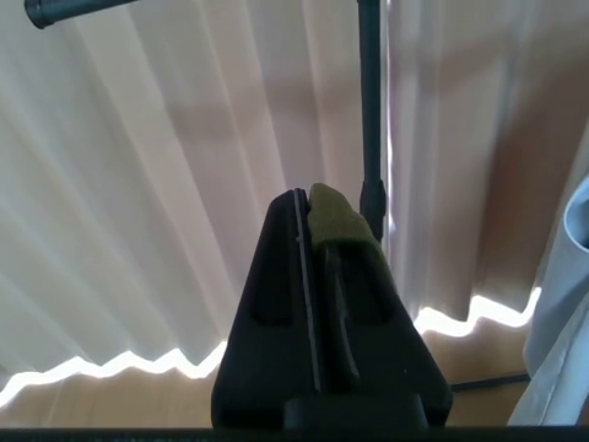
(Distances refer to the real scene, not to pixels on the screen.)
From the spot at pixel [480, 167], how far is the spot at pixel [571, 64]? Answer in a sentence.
The vector from the spot at pixel [480, 167] to the spot at pixel [571, 64] has a length of 22.3 cm.
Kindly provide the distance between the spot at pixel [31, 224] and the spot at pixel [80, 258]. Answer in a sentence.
The spot at pixel [80, 258] lies at a distance from the spot at pixel [31, 224] of about 12.7 cm.
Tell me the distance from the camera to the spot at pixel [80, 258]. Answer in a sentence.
Relative to the camera, the spot at pixel [80, 258] sits at a depth of 88.4 cm.
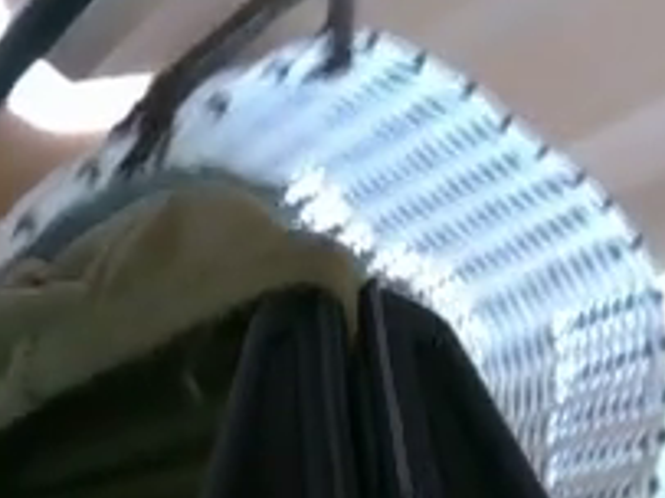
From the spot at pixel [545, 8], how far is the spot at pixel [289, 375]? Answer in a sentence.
The vector from the spot at pixel [545, 8] to the spot at pixel [289, 375] has a length of 72.6 cm.
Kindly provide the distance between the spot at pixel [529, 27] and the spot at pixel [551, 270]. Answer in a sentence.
The spot at pixel [551, 270] lies at a distance from the spot at pixel [529, 27] of about 22.8 cm.
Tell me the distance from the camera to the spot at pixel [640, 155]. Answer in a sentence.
Relative to the camera, the spot at pixel [640, 155] sits at a depth of 90.4 cm.
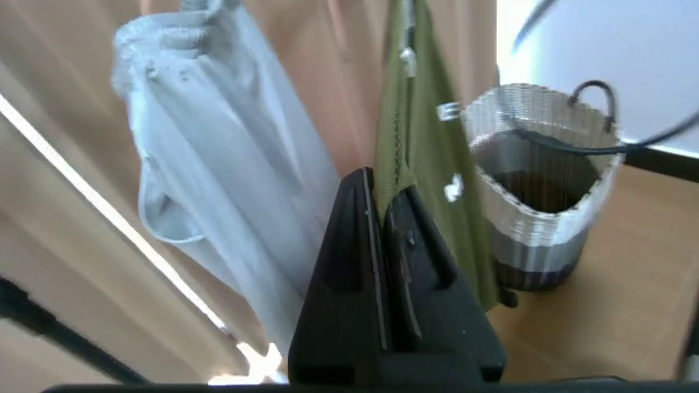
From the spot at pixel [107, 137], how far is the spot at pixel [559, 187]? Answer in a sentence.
The vector from the spot at pixel [107, 137] to the spot at pixel [559, 187] has a length of 123.4 cm.
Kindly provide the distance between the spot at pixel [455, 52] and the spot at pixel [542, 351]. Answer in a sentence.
The spot at pixel [542, 351] lies at a distance from the spot at pixel [455, 52] of about 88.5 cm.
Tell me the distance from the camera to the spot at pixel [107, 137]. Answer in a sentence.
Relative to the camera, the spot at pixel [107, 137] sits at a depth of 60.4 cm.
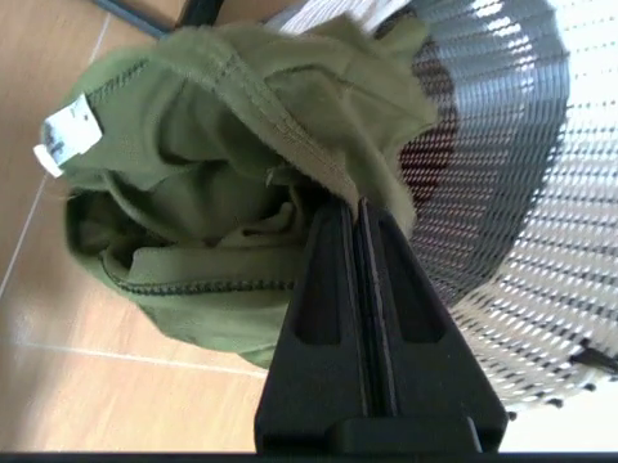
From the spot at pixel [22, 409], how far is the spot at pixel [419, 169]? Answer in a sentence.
The vector from the spot at pixel [22, 409] to the spot at pixel [419, 169] has a length of 62.4 cm.
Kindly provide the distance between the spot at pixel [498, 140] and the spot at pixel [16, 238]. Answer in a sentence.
The spot at pixel [16, 238] lies at a distance from the spot at pixel [498, 140] of about 60.6 cm.
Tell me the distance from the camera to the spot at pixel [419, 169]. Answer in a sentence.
Relative to the camera, the spot at pixel [419, 169] sits at a depth of 63.1 cm.
